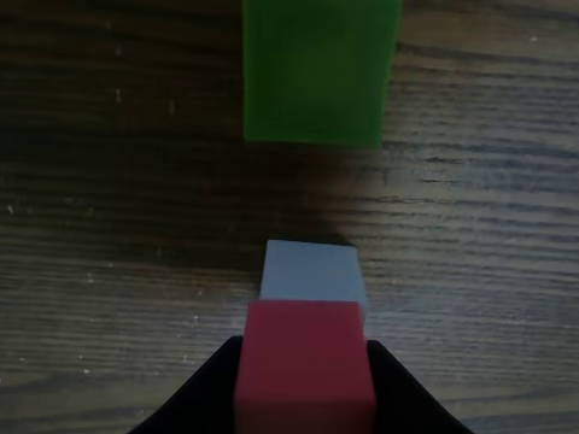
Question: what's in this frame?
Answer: A dim view of a dark wood-grain surface with green, pale grey and red blocks, and black gripper parts at the bottom edge.

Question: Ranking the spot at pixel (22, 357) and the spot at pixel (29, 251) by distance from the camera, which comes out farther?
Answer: spot at pixel (22, 357)

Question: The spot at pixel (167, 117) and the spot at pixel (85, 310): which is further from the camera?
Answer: spot at pixel (85, 310)

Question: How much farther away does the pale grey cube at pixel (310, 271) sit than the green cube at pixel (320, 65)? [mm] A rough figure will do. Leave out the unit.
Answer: 36

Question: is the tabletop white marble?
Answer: No, it's a dark surface with wood grain.

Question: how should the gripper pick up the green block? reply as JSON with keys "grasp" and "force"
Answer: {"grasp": "close the fingers on two opposite flat sides", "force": "gentle to moderate, just enough to stop it slipping"}

